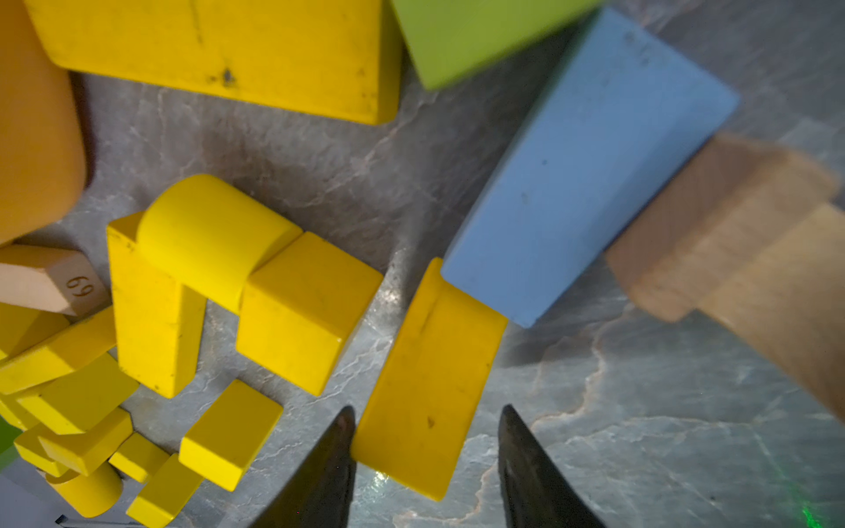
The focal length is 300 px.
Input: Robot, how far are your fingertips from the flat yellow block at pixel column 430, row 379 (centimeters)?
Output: about 2.6cm
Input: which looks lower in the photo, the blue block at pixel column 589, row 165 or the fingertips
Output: the fingertips
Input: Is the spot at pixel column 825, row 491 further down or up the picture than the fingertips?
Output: down
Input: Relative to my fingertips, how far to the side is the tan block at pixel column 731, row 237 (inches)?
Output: 1.9in to the right
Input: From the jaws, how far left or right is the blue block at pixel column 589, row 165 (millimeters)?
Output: 33mm to the right
